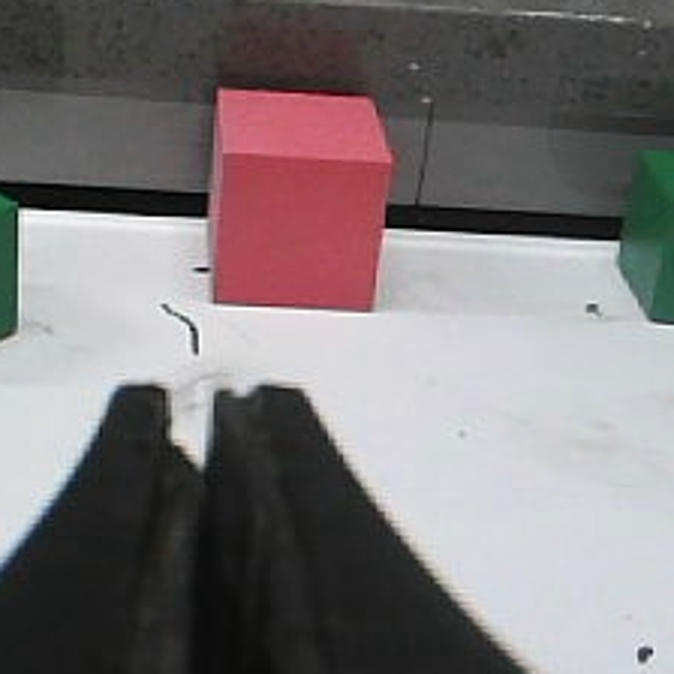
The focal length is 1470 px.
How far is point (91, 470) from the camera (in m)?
0.106
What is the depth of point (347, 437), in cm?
45.9
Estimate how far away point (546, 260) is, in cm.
58.1
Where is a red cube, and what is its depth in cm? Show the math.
Pixel: (299, 176)
Endpoints: (294, 306), (306, 93)
Size in the image = sqrt((306 - 294)**2 + (306 - 93)**2) = 213 px
Physical size ~ 8.0 cm
Distance from the camera = focal length * physical size / size in the image = 1470 * 8.0 / 213 = 55.2 cm
